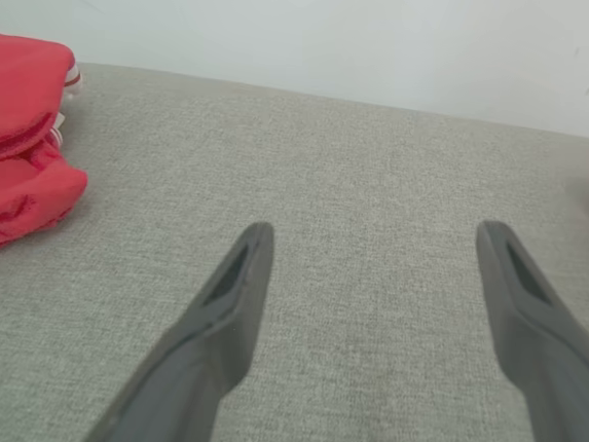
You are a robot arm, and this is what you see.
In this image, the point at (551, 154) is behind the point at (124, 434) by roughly 28.5 cm.
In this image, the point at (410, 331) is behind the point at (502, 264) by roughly 12.0 cm.
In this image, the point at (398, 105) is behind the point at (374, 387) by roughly 38.9 cm.
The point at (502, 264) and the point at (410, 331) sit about 12.6 cm from each other.
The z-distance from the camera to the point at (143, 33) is 57.6 cm.
